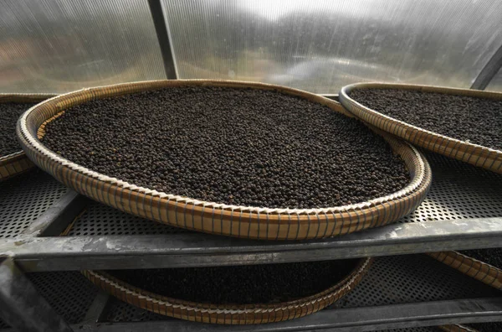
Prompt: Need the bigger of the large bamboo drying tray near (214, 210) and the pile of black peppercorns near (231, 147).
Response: When sizing up the large bamboo drying tray near (214, 210) and the pile of black peppercorns near (231, 147), the larger one is the pile of black peppercorns.

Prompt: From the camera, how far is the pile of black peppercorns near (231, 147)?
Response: From the viewpoint of this photo, the pile of black peppercorns near (231, 147) is 719 mm away.

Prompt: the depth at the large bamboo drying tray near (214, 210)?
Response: Looking through the camera, the large bamboo drying tray near (214, 210) is about 480 mm away.

